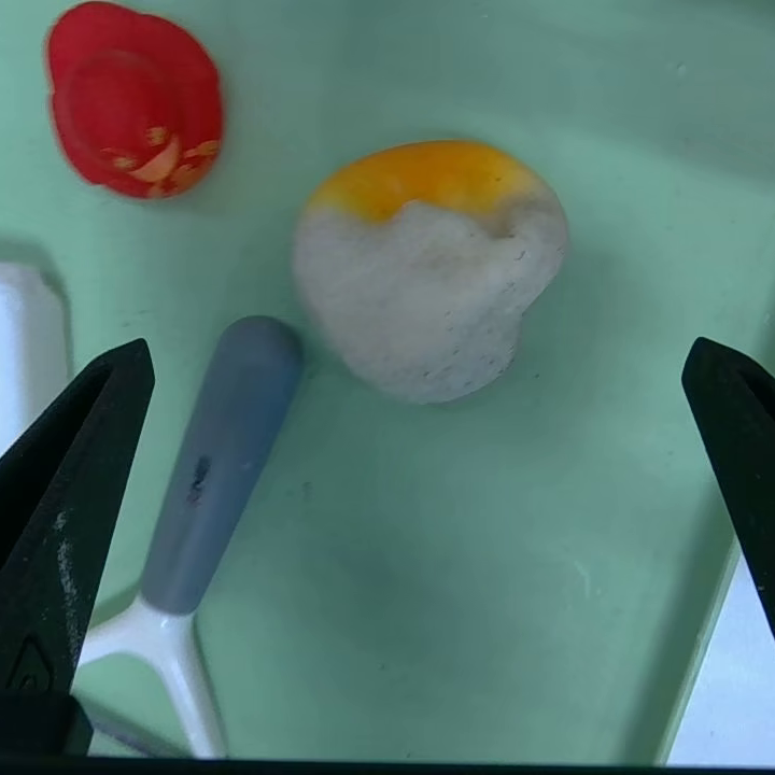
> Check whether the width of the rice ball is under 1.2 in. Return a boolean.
false
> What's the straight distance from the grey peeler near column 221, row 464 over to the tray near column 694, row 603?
5.1 in
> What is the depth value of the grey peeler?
7.3 in
